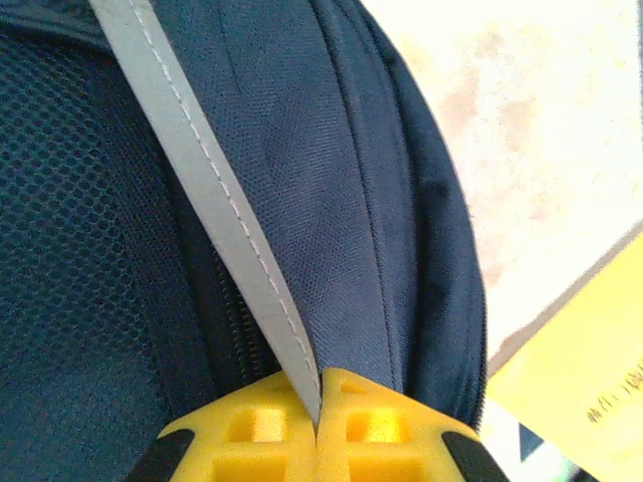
Seen from the camera, the spot at <481, 247> lies at a depth of 33.2cm.
Comparing how far the spot at <471, 176> and the spot at <230, 352> are from the camera, the nearer is the spot at <230, 352>.
The z-distance from the camera to the spot at <252, 431> is 7.2cm.
